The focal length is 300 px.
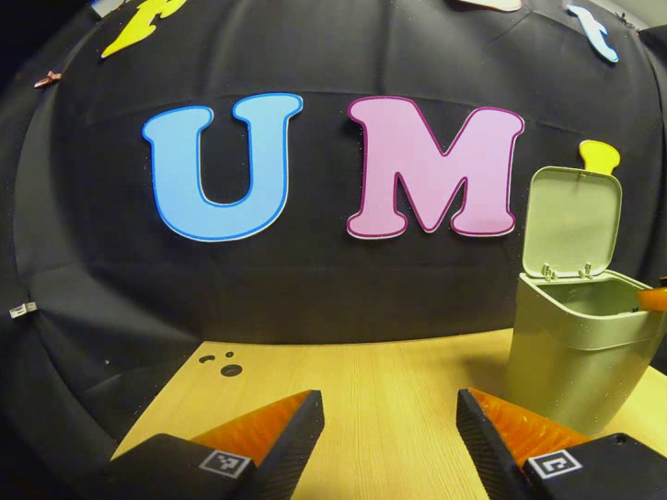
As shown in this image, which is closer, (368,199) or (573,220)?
(573,220)

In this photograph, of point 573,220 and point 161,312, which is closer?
point 573,220

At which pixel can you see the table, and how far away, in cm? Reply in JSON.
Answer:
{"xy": [365, 384], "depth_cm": 54.3}

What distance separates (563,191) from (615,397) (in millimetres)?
379

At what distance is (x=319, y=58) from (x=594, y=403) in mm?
769

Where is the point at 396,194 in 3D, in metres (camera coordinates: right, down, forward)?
(0.112, -0.115, 0.513)

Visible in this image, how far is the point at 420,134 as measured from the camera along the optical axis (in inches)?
18.38

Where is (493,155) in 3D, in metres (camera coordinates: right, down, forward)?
(0.291, -0.208, 0.468)

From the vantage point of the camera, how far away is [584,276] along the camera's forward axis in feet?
1.158

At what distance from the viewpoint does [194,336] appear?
0.693 metres

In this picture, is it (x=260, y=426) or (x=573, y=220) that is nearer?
(x=260, y=426)

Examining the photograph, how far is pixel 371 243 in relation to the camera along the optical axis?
56.0cm

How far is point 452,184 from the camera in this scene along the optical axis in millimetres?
493

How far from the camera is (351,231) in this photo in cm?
54.2

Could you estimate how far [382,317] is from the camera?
63.3 centimetres

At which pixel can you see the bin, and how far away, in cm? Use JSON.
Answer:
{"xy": [577, 347], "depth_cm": 22.6}

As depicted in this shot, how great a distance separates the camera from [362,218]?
0.533 m

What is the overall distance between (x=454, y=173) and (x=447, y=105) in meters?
0.147

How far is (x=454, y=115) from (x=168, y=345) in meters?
0.903
